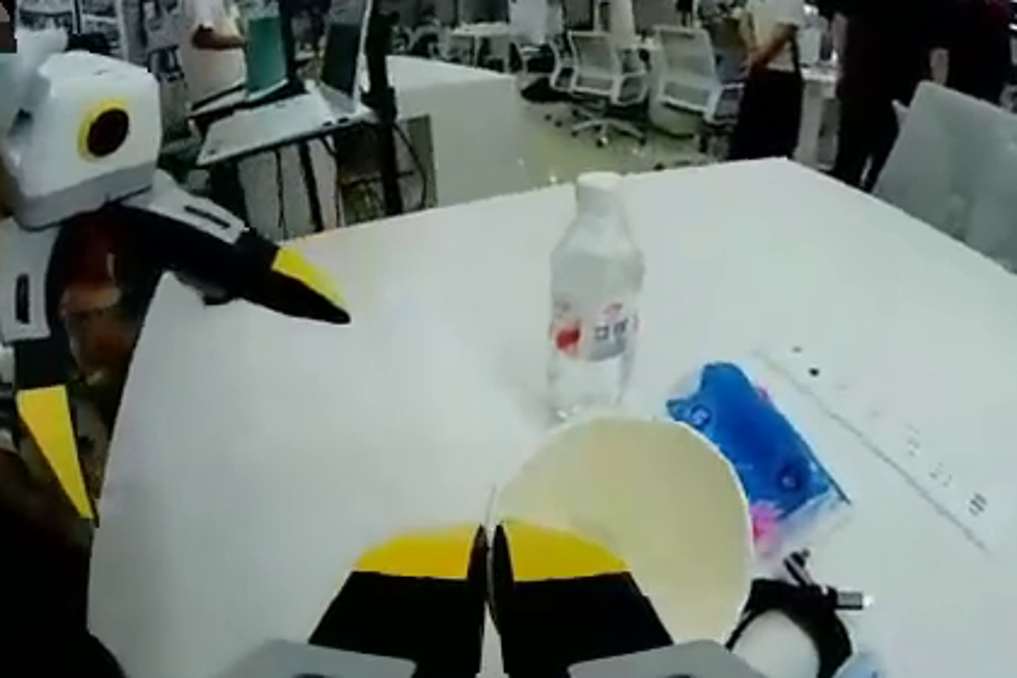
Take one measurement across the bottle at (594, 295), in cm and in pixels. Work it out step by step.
True size ≈ 5.4 cm
Endpoints: (554, 294), (638, 297)
Apparent size = sqrt((638 - 554)^2 + (297 - 294)^2) = 84 px
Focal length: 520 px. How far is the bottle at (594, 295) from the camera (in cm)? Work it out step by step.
Distance = focal length * true size / apparent size = 520 * 5.4 / 84 = 33.4 cm
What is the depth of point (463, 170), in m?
2.266
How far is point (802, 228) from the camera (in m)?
0.671
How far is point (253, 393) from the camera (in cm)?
42.1
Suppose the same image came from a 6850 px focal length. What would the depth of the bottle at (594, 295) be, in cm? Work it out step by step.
Distance = focal length * true size / apparent size = 6850 * 5.4 / 84 = 440.4 cm
